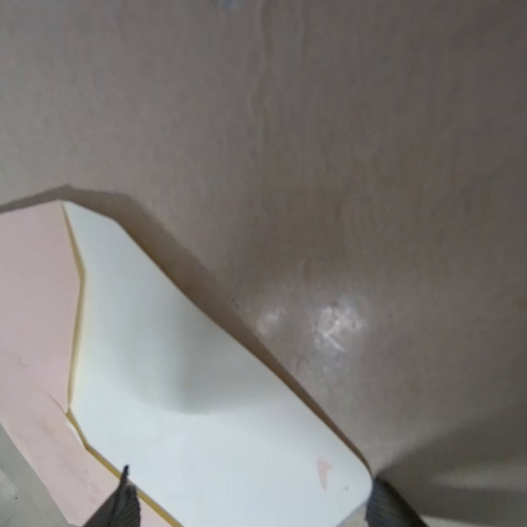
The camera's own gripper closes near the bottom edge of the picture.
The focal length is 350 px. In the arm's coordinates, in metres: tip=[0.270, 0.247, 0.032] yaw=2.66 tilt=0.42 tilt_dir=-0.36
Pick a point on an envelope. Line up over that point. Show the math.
Envelope: pixel (111, 379)
Going straight down, the gripper lands at: (271, 462)
Gap right in the image ≈ -0.057 m
Gap up in the image ≈ 0.013 m
Image right, in the arm's axes = (cos(yaw), sin(yaw)) = (cos(2.66), sin(2.66)) = (-0.886, 0.463)
Image up, in the arm's axes = (-sin(yaw), cos(yaw)) = (-0.463, -0.886)
Move = gap right × image right + gap up × image up = -0.057 × (-0.886, 0.463) + 0.013 × (-0.463, -0.886) = (0.044, -0.038) m
Target = tip + move = (0.270, 0.247) + (0.044, -0.038) = (0.314, 0.209) m
Distance to move = √(0.044² + (-0.038)²) = 0.058 m
Lined up before moving (within 0.02 m)? 0.058 ≥ 0.02, so no
